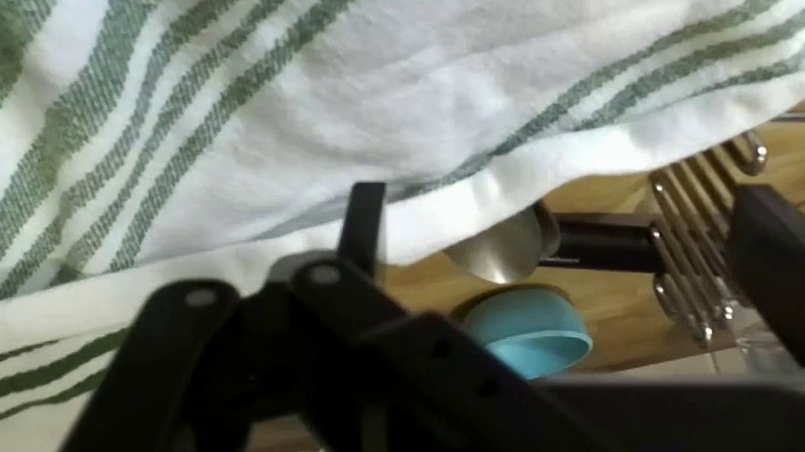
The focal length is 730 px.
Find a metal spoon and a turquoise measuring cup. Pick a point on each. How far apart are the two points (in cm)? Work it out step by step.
Metal spoon: at (501, 252), depth ≈ 27.4 cm
Turquoise measuring cup: at (523, 329), depth ≈ 35.5 cm
Gap across the image ≈ 5.4 cm
Depth gap = 35.5 - 27.4 = 8.1 cm
Straight-line distance = sqrt(gap across the image^2 + depth gap^2) = sqrt(5.4^2 + 8.1^2) = 9.7 cm
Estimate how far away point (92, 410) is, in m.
0.088
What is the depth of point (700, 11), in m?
0.203
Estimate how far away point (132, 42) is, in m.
0.175
